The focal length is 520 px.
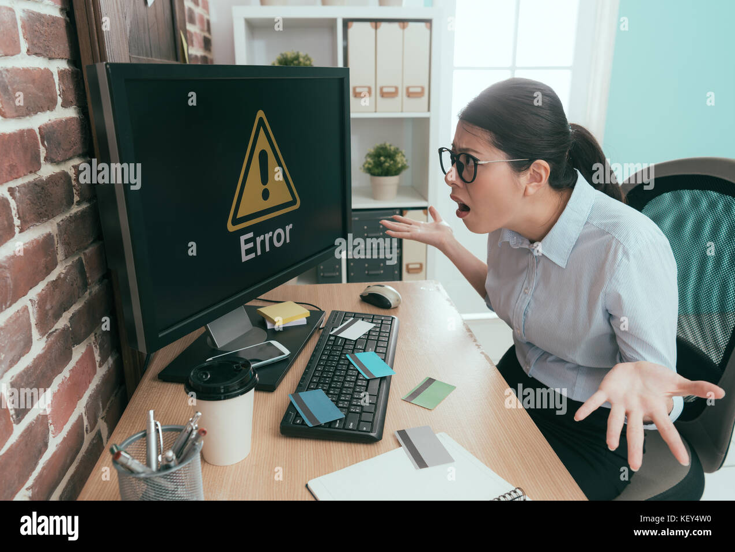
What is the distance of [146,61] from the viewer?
1.26 m

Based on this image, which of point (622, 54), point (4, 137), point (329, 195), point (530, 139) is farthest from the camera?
point (622, 54)

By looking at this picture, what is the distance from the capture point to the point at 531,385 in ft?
4.03

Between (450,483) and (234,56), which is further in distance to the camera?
(234,56)

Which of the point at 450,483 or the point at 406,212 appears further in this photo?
the point at 406,212

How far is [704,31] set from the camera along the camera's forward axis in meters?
2.68

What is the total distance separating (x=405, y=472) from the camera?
2.40ft

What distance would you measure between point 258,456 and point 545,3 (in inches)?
110

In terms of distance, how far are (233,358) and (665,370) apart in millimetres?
646

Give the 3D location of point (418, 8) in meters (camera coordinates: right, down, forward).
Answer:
(0.21, -1.09, 2.14)

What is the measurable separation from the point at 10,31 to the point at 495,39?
2539 mm

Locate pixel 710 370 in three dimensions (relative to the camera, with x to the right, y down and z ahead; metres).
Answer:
(0.69, 0.19, 1.06)

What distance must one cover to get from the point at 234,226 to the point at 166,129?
23cm

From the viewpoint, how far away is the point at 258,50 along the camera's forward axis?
2453 mm

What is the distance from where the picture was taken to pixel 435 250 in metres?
2.43

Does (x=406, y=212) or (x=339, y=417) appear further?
(x=406, y=212)

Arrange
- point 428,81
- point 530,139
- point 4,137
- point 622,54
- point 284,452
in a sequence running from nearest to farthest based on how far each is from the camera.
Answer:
1. point 4,137
2. point 284,452
3. point 530,139
4. point 428,81
5. point 622,54

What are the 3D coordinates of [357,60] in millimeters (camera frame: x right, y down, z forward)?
(-39, -897, 2174)

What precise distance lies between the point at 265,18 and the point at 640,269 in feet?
5.96

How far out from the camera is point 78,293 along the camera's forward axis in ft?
2.72

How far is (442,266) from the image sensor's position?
119 inches

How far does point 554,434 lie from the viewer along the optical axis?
44.1 inches

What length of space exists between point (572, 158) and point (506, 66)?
1.81 m
